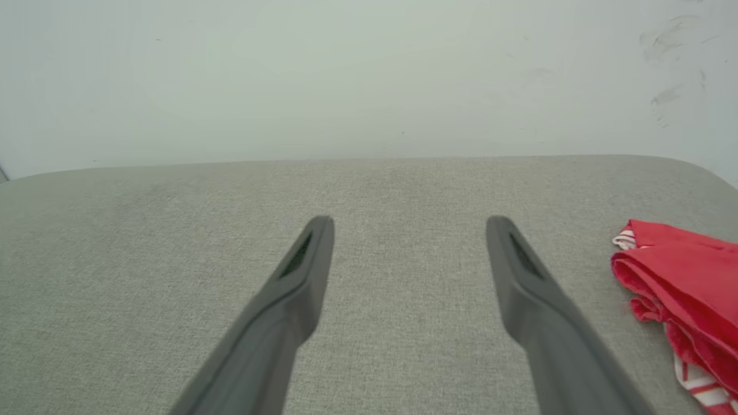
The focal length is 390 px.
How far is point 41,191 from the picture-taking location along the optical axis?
59.2 centimetres

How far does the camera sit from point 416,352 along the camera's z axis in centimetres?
26.0

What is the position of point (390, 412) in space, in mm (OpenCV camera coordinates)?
(13, 125, 232)

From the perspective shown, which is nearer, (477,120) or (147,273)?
(147,273)

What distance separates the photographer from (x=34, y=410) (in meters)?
0.27

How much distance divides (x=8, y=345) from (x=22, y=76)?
75.1cm

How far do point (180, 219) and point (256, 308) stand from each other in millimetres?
409

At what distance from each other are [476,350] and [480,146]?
501 mm

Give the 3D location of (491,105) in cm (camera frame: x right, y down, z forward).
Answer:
(21.3, -17.8, 64.4)

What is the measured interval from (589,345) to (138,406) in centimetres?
29.2

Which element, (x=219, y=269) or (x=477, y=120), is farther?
(x=477, y=120)

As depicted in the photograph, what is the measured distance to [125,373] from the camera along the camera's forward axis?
11.05 inches

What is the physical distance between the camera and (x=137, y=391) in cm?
26.8

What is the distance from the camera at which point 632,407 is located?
0.177 feet

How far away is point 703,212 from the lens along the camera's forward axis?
350 mm

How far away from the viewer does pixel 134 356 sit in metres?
0.29

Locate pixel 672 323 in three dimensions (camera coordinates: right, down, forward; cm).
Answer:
(19.3, 7.5, 22.3)

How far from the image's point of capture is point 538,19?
559 millimetres

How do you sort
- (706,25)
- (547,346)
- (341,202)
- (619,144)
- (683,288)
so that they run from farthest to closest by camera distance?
1. (619,144)
2. (706,25)
3. (341,202)
4. (683,288)
5. (547,346)

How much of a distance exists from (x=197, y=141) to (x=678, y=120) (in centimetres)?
89.5

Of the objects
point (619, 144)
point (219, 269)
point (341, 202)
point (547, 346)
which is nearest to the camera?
point (547, 346)

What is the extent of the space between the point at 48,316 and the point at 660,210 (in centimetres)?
57.0

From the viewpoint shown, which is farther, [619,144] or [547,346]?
[619,144]
